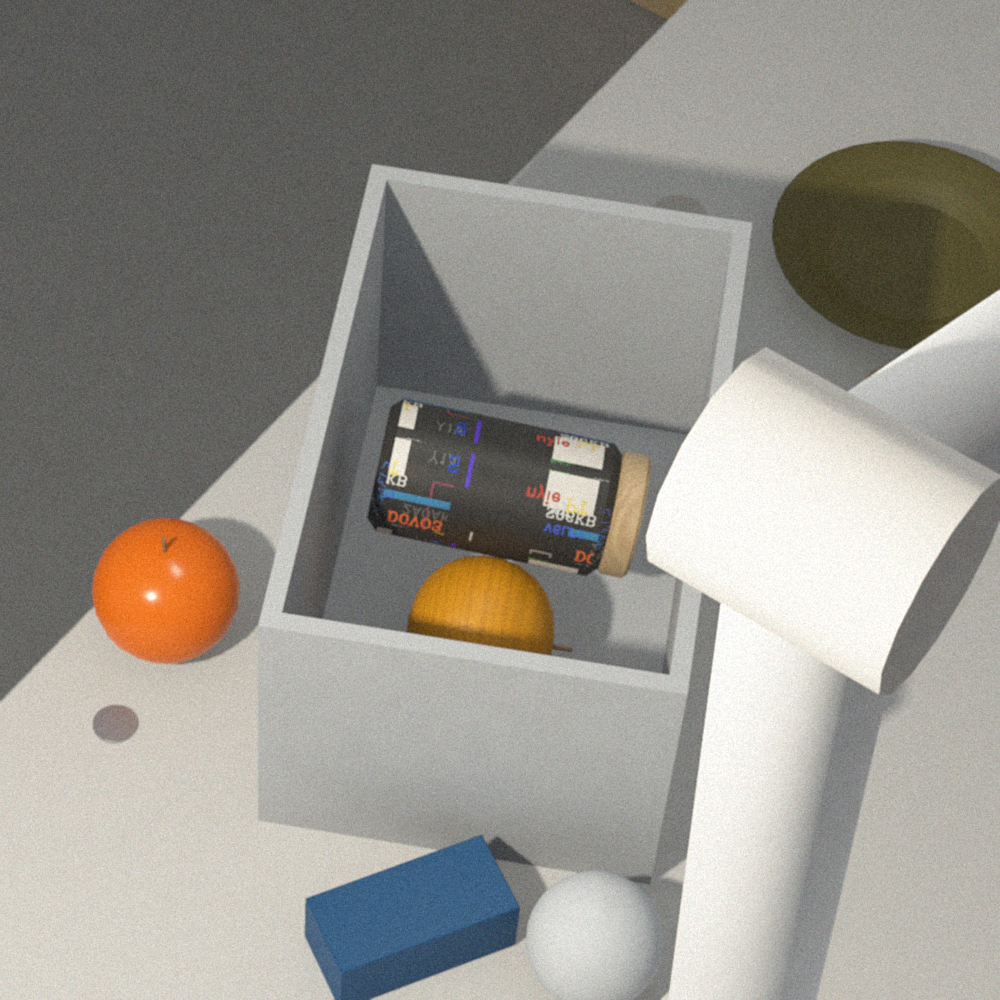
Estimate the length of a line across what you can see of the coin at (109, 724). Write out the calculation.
Actual size ≈ 2.2 cm
Edges: (92, 724), (136, 724)
Apparent size = 136 - 92 = 44 px
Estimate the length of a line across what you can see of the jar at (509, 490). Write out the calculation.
Actual size ≈ 6.8 cm
Edges: (496, 556), (524, 424)
Apparent size = √((524 - 496)² + (556 - 424)²) = 135 px
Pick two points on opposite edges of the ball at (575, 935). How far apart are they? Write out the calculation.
Actual size ≈ 6.5 cm
Edges: (526, 935), (663, 935)
Apparent size = 663 - 526 = 137 px
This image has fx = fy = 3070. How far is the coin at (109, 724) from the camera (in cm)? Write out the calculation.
Distance = focal length · actual size / apparent size = 3070 · 2.2 / 44 = 153.5 cm
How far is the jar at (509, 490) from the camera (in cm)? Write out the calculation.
Distance = focal length · actual size / apparent size = 3070 · 6.8 / 135 = 154.6 cm
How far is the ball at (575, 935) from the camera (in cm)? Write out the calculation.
Distance = focal length · actual size / apparent size = 3070 · 6.5 / 137 = 145.7 cm
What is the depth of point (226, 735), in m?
1.58
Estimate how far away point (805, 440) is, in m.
0.87
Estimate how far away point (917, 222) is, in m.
1.82
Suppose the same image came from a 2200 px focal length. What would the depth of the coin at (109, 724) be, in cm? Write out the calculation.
Distance = focal length · actual size / apparent size = 2200 · 2.2 / 44 = 110.0 cm
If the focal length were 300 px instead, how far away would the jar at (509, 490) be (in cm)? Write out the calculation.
Distance = focal length · actual size / apparent size = 300 · 6.8 / 135 = 15.1 cm
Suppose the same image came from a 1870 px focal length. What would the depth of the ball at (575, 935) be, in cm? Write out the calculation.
Distance = focal length · actual size / apparent size = 1870 · 6.5 / 137 = 88.7 cm
